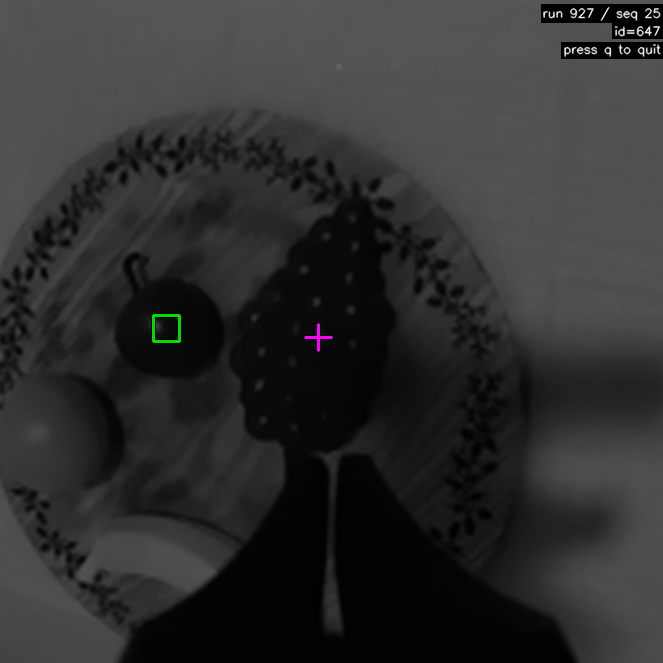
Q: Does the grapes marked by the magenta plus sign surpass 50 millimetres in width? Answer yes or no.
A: yes
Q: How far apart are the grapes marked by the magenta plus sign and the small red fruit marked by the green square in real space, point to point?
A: 80 millimetres
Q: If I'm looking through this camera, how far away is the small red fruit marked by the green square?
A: 326 millimetres
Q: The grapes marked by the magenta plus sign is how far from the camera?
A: 295 millimetres
